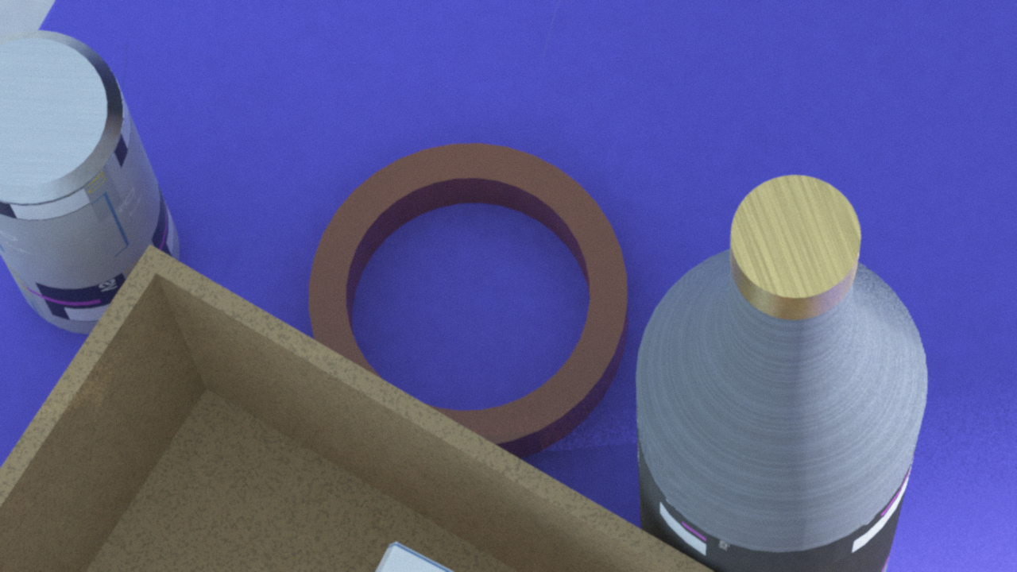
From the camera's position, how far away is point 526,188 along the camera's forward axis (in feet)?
3.75

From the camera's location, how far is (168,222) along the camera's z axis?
1137 mm

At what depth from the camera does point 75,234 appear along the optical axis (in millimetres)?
1067

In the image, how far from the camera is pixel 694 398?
925 mm

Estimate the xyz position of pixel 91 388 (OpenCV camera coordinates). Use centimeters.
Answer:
(-11.9, 2.9, 104.0)

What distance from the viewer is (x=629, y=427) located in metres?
1.14

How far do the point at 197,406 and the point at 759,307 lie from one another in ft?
1.10

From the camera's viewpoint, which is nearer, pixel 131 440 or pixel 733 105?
pixel 131 440

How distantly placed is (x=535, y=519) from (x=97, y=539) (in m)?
0.16

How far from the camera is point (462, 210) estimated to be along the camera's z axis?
1.17 metres

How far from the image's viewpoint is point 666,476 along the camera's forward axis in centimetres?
96.0

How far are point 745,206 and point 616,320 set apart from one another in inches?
11.23

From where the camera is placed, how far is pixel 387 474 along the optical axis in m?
1.11

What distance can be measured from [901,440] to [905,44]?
267 millimetres

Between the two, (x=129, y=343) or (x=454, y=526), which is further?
(x=454, y=526)

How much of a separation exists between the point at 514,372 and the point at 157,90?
0.15 m

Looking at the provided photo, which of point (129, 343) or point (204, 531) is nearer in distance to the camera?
point (129, 343)

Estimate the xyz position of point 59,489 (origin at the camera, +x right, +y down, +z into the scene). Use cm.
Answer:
(-13.1, 5.9, 106.3)

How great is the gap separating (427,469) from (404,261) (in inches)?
4.48

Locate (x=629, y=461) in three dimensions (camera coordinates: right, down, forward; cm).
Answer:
(3.8, 5.5, 114.0)

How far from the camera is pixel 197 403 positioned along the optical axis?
1.15m
